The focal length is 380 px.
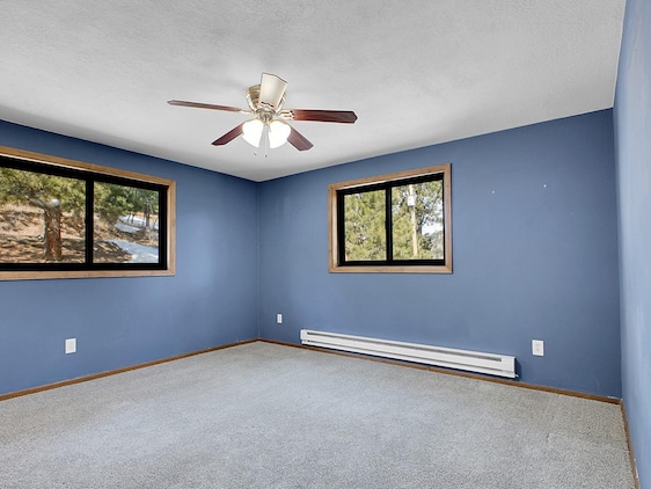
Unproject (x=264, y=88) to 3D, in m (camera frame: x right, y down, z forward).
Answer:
(-0.37, -0.93, 2.33)

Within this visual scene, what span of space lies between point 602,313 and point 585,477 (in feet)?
5.08

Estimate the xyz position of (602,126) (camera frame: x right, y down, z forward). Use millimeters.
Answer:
(2158, -911, 3082)

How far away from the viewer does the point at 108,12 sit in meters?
1.84

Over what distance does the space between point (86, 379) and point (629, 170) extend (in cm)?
432

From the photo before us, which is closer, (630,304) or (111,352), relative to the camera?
(630,304)

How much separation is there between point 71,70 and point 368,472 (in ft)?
9.39

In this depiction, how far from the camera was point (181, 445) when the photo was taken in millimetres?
2182

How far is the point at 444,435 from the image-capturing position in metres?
2.34

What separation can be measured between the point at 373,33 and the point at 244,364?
328 centimetres

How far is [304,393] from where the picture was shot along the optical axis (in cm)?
311

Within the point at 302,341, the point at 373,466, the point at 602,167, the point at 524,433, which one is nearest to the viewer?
the point at 373,466

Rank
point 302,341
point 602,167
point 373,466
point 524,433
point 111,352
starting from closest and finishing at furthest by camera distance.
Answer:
1. point 373,466
2. point 524,433
3. point 602,167
4. point 111,352
5. point 302,341

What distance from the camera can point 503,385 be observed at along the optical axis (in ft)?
10.9

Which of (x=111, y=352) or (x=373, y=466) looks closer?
(x=373, y=466)

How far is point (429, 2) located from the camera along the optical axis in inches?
71.9

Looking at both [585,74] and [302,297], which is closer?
[585,74]

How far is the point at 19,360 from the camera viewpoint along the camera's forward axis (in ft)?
10.1

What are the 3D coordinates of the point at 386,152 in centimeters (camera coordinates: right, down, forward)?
(65, -98, 418)

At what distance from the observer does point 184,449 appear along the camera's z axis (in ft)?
7.02

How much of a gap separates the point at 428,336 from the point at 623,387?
1572mm

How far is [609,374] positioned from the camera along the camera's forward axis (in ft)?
9.68

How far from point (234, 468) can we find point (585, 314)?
9.28ft
